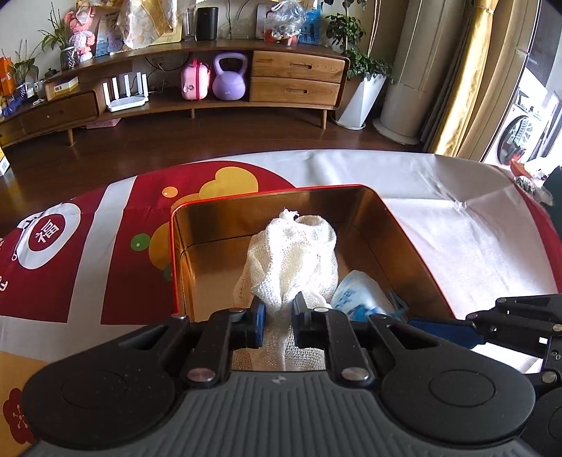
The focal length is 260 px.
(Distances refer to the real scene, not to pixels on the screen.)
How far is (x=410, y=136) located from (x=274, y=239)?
1709 millimetres

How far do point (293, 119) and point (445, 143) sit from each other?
947 millimetres

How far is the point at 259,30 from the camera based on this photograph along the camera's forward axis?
3.823 feet

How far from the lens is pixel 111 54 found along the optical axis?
981mm

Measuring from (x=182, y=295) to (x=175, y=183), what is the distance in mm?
182

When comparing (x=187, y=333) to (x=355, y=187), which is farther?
(x=355, y=187)

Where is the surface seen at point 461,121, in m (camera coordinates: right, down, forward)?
(1.077, -0.658, 1.160)

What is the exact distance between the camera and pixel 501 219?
12.17 inches

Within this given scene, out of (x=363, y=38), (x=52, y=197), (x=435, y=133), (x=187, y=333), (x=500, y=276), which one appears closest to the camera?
(x=187, y=333)

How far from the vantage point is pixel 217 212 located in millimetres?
208

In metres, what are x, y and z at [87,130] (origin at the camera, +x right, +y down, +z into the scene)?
(-1.199, -0.651, 1.246)

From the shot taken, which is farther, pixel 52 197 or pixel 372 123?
pixel 372 123

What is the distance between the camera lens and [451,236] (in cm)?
29.2

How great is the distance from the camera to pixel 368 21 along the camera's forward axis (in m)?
1.07

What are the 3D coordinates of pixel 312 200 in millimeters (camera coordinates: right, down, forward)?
(31, -29, 230)

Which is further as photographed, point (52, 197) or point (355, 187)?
point (52, 197)

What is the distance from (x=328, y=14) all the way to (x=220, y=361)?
171.3cm

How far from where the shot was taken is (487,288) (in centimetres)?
24.2

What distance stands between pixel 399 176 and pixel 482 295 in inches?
8.38

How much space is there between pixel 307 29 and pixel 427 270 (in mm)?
1602

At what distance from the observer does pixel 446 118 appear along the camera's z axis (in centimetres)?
116.7

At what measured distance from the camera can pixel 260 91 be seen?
3.985ft

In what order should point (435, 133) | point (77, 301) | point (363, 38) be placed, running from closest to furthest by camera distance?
point (77, 301), point (363, 38), point (435, 133)
